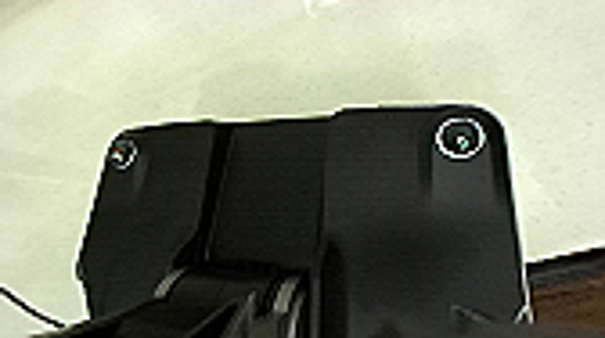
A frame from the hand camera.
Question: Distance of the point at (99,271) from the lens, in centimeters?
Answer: 52.1cm.

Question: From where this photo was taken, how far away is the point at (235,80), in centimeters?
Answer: The camera is 87.2cm from the point at (235,80).

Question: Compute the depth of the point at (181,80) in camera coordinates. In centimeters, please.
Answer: I'd say 92.2cm.

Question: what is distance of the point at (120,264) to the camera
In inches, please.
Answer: Approximately 20.0in.

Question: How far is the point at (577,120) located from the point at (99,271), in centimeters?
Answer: roughly 90.3cm

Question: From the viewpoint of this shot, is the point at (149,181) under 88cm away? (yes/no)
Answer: Yes

